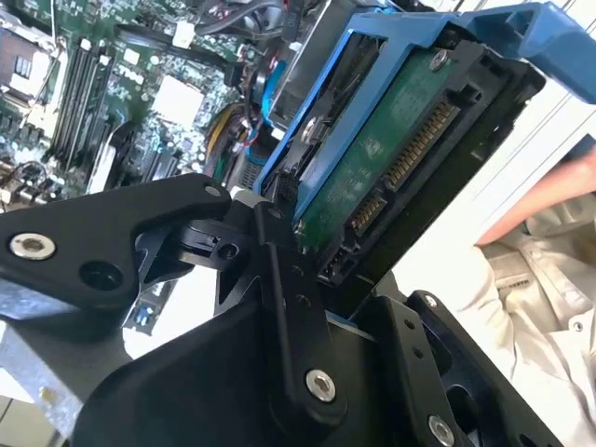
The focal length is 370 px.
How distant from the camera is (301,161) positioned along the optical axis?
0.15 metres

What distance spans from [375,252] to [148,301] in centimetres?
38.1

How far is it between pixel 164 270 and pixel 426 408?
0.07 metres

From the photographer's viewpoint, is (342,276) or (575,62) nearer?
(575,62)

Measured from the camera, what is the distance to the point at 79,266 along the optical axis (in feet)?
0.21

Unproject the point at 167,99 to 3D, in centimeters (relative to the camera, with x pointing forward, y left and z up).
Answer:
(40.1, 14.2, 13.5)

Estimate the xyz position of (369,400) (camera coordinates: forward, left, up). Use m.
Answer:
(0.076, -0.015, -0.037)

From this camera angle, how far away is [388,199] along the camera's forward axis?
0.320 feet

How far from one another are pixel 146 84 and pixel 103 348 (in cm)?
39.8

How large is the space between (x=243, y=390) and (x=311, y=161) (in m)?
0.10

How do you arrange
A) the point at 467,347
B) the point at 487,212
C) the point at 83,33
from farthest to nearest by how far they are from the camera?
the point at 487,212 > the point at 83,33 > the point at 467,347

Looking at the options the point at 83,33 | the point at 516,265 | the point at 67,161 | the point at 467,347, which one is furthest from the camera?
the point at 516,265

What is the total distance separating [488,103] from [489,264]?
0.64 metres

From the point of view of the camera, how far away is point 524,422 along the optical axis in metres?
0.09

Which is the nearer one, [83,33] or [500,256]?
[83,33]

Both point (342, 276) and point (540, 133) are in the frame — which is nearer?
point (342, 276)

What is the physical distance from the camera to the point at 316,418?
0.06 metres

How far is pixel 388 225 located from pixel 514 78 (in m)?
0.04

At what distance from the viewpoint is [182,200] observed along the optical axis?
0.310 ft

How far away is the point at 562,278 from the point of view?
0.60 meters

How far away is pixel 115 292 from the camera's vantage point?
63 millimetres

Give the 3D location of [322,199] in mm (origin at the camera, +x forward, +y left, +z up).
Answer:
(123, -9, 8)

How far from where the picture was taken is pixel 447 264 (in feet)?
1.84
